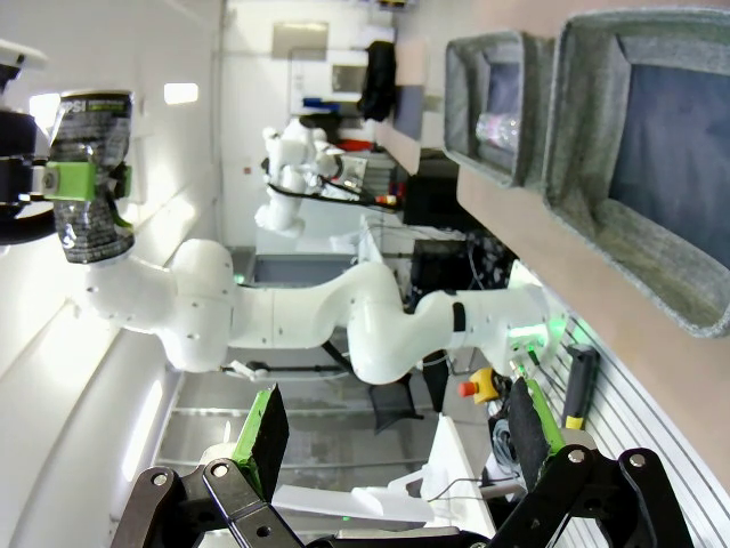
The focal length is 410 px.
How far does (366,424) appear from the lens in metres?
3.38

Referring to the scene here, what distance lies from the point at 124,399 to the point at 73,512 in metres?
1.04

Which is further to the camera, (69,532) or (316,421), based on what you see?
(316,421)

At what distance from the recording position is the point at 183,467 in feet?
9.25

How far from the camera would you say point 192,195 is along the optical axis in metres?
4.31

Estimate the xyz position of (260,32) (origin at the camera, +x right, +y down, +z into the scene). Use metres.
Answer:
(-1.369, -3.293, 4.711)

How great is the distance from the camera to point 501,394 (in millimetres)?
945

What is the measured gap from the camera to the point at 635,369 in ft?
1.21

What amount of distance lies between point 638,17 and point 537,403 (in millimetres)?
339

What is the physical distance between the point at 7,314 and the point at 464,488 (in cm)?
200.2

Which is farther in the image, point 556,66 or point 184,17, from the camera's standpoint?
point 184,17

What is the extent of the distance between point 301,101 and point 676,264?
221.93 inches

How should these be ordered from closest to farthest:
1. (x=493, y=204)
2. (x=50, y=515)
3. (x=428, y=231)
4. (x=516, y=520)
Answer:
(x=516, y=520) → (x=493, y=204) → (x=50, y=515) → (x=428, y=231)

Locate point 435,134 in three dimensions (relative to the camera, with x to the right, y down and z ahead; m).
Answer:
(0.299, -0.633, 1.690)

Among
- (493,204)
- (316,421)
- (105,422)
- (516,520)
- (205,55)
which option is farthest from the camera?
(205,55)

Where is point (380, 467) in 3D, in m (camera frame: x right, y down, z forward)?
(0.121, 1.424, 3.039)

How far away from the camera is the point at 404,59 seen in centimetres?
180.5

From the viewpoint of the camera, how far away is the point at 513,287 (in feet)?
2.97

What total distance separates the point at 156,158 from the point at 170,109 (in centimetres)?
64.1

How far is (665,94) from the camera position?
11.66 inches

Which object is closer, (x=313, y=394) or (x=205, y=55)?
(x=313, y=394)

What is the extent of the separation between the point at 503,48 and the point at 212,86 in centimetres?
536.7

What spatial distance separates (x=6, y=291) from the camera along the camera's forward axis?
1.43 meters
